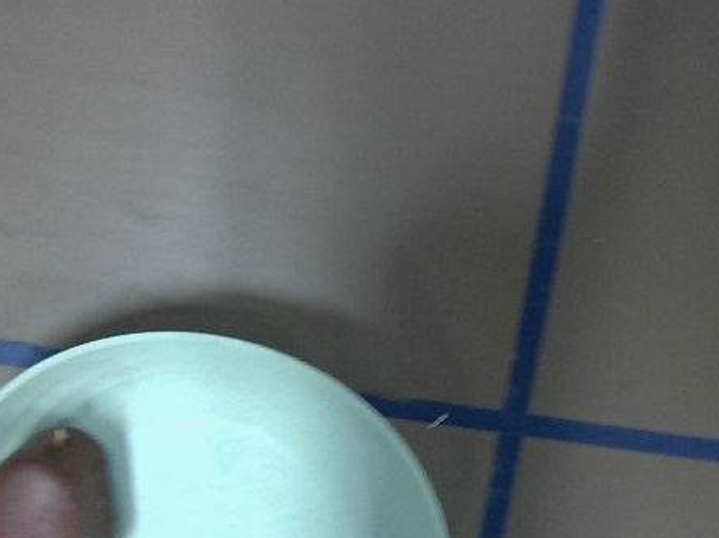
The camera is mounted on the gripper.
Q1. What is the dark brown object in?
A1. The pale green dish.

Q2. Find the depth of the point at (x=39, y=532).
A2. 27.5cm

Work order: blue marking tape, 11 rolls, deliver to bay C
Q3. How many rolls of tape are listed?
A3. The work order lists 11 rolls.

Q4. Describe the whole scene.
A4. A pale mint-green round dish sits at the lower left of a grey-brown surface, with a dark reddish-brown rounded object inside it. Strips of blue tape cross on the surface to the right of the dish. The lighting is dim, and the dish casts a soft shadow.

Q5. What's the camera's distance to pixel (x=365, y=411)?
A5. 27.3cm

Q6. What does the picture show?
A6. It shows a pale green dish holding a dark brown rounded object on a grey-brown surface marked with blue tape.

